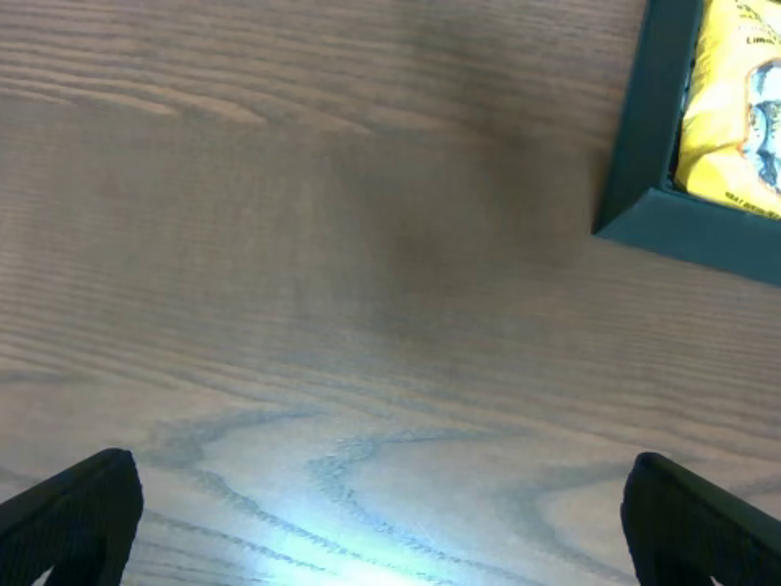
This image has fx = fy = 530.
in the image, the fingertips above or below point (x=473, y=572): above
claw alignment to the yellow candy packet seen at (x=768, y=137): right: 7.8 inches; up: 1.1 inches
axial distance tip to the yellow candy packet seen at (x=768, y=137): 7.9 inches
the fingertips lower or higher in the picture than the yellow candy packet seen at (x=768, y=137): lower
